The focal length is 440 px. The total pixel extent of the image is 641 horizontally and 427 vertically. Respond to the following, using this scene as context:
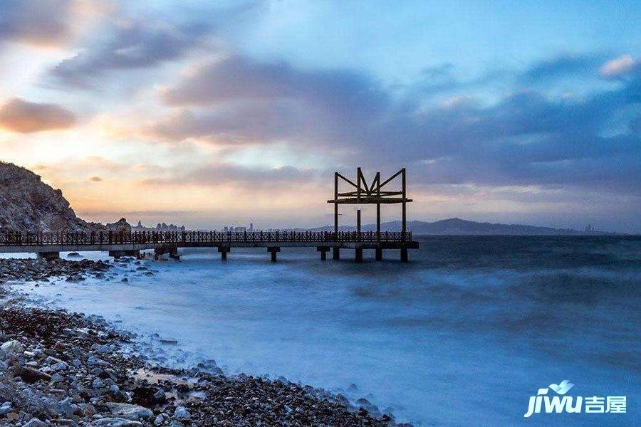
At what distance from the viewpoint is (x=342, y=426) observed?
6.47 meters

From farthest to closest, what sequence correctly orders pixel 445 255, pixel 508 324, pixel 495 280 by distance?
1. pixel 445 255
2. pixel 495 280
3. pixel 508 324

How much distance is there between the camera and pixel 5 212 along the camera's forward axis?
60.8 m

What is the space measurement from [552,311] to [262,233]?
28.6 metres

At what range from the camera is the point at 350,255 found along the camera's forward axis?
214 ft

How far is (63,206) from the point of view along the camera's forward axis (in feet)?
256

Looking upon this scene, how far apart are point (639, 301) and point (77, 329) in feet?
91.9

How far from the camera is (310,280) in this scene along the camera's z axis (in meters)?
31.2

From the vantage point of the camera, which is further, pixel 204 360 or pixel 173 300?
pixel 173 300

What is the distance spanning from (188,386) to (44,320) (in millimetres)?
5757

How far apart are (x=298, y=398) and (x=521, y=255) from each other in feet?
240

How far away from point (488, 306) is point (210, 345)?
1509 cm

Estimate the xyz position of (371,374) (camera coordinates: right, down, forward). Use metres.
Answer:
(1.16, 3.67, 9.95)

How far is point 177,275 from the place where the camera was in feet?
101

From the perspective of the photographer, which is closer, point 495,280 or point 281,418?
point 281,418

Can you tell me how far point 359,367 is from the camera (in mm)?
10469

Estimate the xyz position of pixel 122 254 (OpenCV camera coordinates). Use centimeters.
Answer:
(-1754, 363, 3881)

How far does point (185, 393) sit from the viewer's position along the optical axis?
719 cm

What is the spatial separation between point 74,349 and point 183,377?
7.01 feet

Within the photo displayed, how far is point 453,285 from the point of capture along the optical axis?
99.2 feet

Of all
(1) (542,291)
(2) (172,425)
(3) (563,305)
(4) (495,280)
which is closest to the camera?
(2) (172,425)

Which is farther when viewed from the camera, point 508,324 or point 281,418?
point 508,324

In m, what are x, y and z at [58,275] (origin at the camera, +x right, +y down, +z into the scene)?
(-14.27, 3.35, 23.78)
